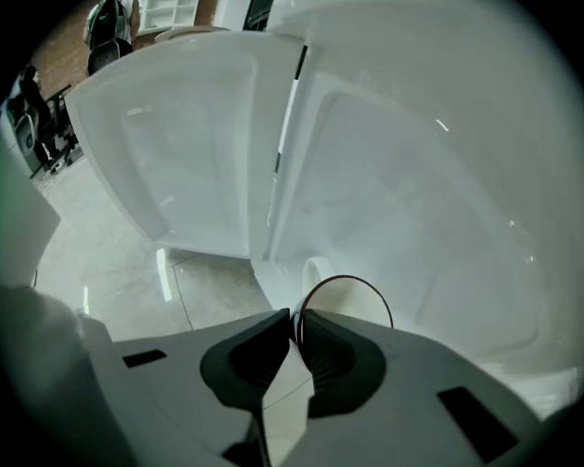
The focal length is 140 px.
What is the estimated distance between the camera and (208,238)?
10.50 inches

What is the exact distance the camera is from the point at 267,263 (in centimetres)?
32.0

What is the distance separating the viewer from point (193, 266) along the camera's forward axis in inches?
13.17

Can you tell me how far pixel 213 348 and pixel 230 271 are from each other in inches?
12.70

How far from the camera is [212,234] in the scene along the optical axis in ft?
0.841

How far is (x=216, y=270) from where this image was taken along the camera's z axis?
1.117 ft

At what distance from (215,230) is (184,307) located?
0.220m

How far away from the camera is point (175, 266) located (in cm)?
32.3

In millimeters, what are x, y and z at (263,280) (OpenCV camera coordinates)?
(-63, 103, 304)

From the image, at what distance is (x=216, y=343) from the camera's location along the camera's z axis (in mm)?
53

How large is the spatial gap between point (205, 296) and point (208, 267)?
0.076 metres

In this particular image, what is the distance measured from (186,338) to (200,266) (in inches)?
13.46

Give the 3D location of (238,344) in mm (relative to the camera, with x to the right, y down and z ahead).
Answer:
(-25, 52, 55)

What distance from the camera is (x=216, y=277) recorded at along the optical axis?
13.10 inches
